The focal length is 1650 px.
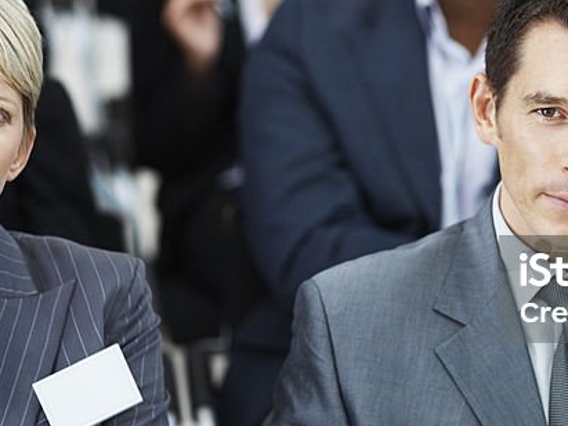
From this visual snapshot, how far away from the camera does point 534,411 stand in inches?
78.6

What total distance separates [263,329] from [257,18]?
1.27 meters

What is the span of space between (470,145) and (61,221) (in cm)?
72

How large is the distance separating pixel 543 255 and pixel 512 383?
0.17m

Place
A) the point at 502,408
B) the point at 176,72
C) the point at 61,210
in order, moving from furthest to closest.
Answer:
the point at 176,72, the point at 61,210, the point at 502,408

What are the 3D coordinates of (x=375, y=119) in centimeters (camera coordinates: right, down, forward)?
(16, -16, 285)

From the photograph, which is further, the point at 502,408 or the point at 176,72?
the point at 176,72

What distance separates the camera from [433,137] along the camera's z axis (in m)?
2.83

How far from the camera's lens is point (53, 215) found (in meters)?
2.76

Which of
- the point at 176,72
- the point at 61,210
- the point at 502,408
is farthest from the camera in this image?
the point at 176,72

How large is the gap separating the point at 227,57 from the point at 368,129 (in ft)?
3.19

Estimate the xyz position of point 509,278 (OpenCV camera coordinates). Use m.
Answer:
(0.28, 0.08, 2.06)

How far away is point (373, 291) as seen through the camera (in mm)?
2069

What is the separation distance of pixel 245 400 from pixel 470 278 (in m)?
0.85

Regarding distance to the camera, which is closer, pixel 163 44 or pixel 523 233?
pixel 523 233

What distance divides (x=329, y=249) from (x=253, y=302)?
1.29 ft

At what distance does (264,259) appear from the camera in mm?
2834

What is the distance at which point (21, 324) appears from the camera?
6.79ft

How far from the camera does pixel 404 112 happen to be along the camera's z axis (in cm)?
284

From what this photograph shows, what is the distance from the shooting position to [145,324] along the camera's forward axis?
214cm

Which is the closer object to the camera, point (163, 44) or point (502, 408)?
point (502, 408)

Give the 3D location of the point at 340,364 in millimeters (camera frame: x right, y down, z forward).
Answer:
(70, 185, 2036)

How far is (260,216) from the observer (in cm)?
283
